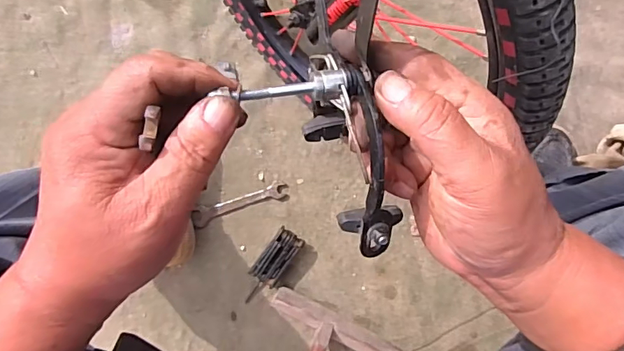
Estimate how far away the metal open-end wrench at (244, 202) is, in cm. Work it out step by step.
Opposite edges: (192, 219), (288, 187)
True size parallel to the image plane ≈ 15.7 cm
Size in the image = √((288 − 192)² + (219 − 187)²) = 101 px
Focal length ≈ 460 px
Depth = focal length × true size ÷ size in the image = 460 × 15.7 ÷ 101 = 71.5 cm
